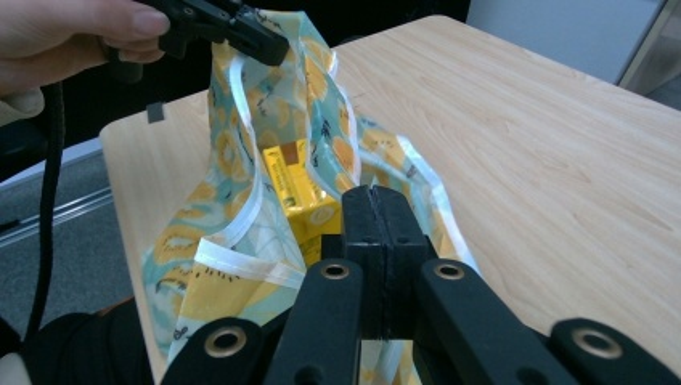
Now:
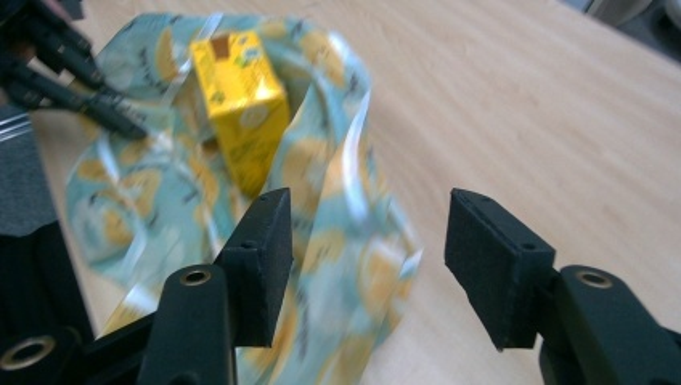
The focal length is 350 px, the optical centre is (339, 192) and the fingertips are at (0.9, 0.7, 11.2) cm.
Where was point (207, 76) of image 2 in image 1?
[280, 178]
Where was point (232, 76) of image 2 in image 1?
[302, 178]
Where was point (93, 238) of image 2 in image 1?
[163, 320]
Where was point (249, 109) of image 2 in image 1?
[319, 208]
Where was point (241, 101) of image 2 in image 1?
[312, 201]
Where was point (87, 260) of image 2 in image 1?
[157, 341]
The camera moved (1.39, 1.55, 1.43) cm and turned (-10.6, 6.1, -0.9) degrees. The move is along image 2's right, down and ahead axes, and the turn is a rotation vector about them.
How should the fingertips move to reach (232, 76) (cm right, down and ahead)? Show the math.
In image 1: (302, 178)
Lens distortion: small
With the camera's turn undone = (302, 178) rotated by (10.6, -6.1, 0.9) degrees = (263, 110)
Parallax in y = 110 - 76 = 34 px
Pixels from centre = 110 - 192 = -82 px
Depth = (focal length * move down - pixels from centre * move ahead) / parallax = (350 * 1.55 - (-82) * 1.43) / 34 = (542.5 - (-117.26)) / 34 = 659.76 / 34 = 19.4 cm
Right of the camera = (x - centre x) * depth / focal length = (232 - 339) * 19.4 / 350 = -5.9 cm
Down from the camera = (y - centre y) * depth / focal length = (76 - 192) * 19.4 / 350 = -6.4 cm
From the fingertips = (right, down, depth) - fingertips = (-5.9, -6.4, 19.4) - (0.9, 0.7, 11.2) = (-6.8, -7.1, 8.2) cm
Is that point where the fingertips would close? no
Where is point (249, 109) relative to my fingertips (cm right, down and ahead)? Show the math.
In image 1: (319, 208)
Lens distortion: small
With the camera's turn undone = (319, 208) rotated by (10.6, -6.1, 0.9) degrees = (281, 142)
Parallax in y = 142 - 109 = 33 px
Pixels from centre = 142 - 192 = -50 px
Depth = (focal length * move down - pixels from centre * move ahead) / parallax = (350 * 1.55 - (-50) * 1.43) / 33 = (542.5 - (-71.5)) / 33 = 614 / 33 = 18.6 cm
Right of the camera = (x - centre x) * depth / focal length = (249 - 339) * 18.6 / 350 = -4.8 cm
Down from the camera = (y - centre y) * depth / focal length = (109 - 192) * 18.6 / 350 = -4.4 cm
From the fingertips = (right, down, depth) - fingertips = (-4.8, -4.4, 18.6) - (0.9, 0.7, 11.2) = (-5.7, -5.1, 7.4) cm
Is that point where the fingertips would close? no
